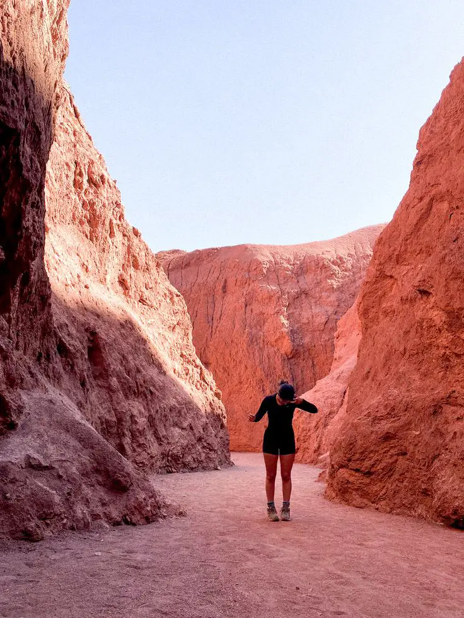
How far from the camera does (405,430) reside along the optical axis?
6.48 m

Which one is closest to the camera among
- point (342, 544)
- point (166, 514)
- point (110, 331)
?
point (342, 544)

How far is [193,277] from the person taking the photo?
29094mm

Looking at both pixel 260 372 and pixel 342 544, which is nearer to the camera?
pixel 342 544

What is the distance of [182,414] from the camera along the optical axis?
11.6 meters

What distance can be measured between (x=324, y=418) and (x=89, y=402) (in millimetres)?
9073

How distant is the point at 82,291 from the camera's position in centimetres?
1004

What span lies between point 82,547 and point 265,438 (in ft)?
7.64

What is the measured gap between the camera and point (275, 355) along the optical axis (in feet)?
82.4

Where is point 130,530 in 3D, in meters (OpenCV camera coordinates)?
(-0.92, 2.01, 4.69)

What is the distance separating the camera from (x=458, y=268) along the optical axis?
6301 millimetres

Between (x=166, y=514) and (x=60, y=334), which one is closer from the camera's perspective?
(x=166, y=514)

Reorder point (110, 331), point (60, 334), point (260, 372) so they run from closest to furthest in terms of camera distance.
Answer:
point (60, 334) < point (110, 331) < point (260, 372)

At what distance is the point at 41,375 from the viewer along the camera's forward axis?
596 cm

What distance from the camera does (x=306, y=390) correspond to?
24484 mm

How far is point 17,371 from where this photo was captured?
17.1 feet

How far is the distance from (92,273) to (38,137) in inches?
229

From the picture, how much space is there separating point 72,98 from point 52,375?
303 inches

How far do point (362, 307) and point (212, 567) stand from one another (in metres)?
5.61

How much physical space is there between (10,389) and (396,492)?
181 inches

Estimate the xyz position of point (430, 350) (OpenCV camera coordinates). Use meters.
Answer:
(2.53, 0.53, 6.59)

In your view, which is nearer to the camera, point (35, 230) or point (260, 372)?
point (35, 230)

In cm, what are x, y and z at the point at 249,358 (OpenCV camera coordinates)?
(88, 243, 2522)
